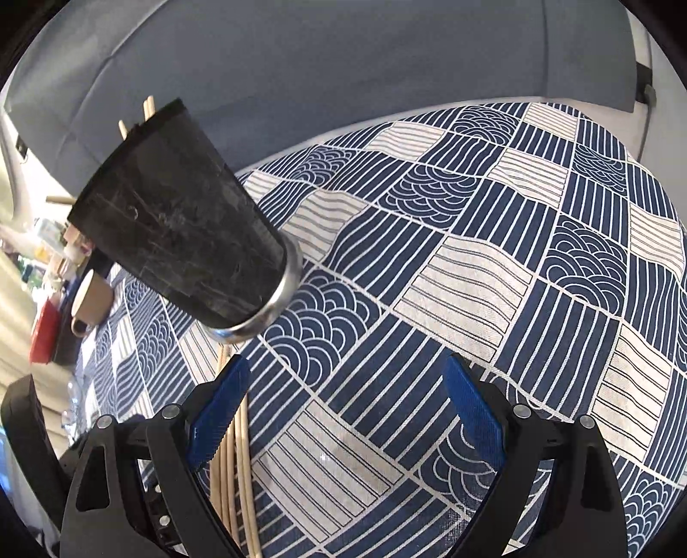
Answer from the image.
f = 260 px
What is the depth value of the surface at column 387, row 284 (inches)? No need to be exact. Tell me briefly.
The camera is separated from the surface at column 387, row 284 by 7 in.

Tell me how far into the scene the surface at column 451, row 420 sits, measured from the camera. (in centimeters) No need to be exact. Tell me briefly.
The distance from the camera to the surface at column 451, row 420 is 12 cm.

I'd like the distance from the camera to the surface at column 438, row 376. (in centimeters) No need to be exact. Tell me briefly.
The depth of the surface at column 438, row 376 is 14 cm.

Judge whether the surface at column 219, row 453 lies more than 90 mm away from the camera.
Yes.

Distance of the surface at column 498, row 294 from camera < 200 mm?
Yes.

